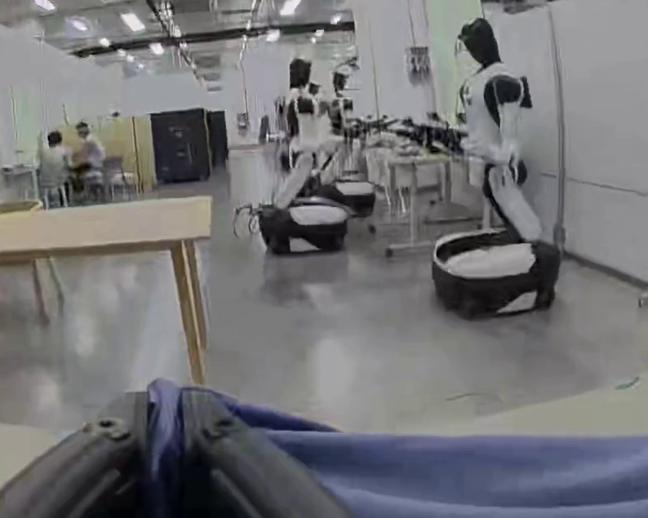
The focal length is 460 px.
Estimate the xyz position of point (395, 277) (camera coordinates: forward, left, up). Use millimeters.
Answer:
(3165, -485, -130)

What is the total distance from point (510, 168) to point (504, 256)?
1.497 ft

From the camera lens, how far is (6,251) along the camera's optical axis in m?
1.312

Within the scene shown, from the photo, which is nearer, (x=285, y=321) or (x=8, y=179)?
(x=285, y=321)

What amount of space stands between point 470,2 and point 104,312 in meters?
3.444

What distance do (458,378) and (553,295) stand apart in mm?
975

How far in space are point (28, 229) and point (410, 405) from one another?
1.693m

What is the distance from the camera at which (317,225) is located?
3628 millimetres

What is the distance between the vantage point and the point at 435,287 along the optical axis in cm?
272.5

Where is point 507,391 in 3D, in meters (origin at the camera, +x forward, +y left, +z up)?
(1.834, -0.777, -0.540)

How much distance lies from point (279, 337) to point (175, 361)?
55.4cm

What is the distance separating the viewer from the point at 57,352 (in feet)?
6.911

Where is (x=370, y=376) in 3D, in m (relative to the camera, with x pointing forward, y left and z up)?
(2.006, -0.219, -0.502)

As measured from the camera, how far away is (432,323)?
8.124ft

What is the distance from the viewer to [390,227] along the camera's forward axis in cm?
428.9

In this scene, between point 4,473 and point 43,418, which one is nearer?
point 4,473

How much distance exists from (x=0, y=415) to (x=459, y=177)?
4362mm

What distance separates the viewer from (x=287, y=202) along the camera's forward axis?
3.709 m

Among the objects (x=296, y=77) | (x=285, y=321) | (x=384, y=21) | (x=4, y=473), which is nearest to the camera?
(x=4, y=473)

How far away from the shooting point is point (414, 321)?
2506mm

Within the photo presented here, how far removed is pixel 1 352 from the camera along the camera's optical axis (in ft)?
6.631

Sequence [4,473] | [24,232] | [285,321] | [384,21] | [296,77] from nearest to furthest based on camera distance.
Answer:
1. [4,473]
2. [24,232]
3. [285,321]
4. [296,77]
5. [384,21]

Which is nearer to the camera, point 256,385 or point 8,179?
point 256,385
